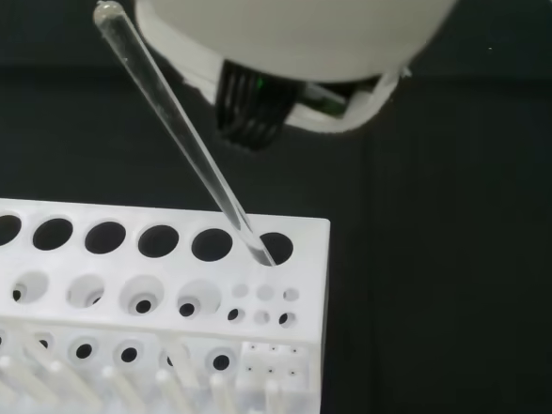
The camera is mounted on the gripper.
Which object has the greater depth, point column 180, row 159 or point column 254, row 275?
Point column 180, row 159 sits farther back.
Measure point column 486, row 208 to point column 254, row 275, straight line.
Close to 203mm.
Say which is nearer to the lens: point column 420, row 379 or point column 253, row 270.
Point column 253, row 270, I think.
Quick check: how far is point column 180, row 159 from point column 154, row 139?
Approximately 31mm.
Check whether the distance from the camera to point column 154, row 139 is below 200mm.
No.
what is distance of point column 486, row 208 to the camera
Roughly 406mm.
Can you estimate how far point column 420, row 379 is from point column 253, row 270?
Looks like 129mm.
What is the depth value of point column 384, row 142?
447mm, roughly.
